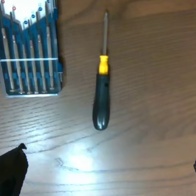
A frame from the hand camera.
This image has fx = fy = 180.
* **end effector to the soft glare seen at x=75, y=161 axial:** 131 millimetres
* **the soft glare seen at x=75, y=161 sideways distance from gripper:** left: 52 millimetres
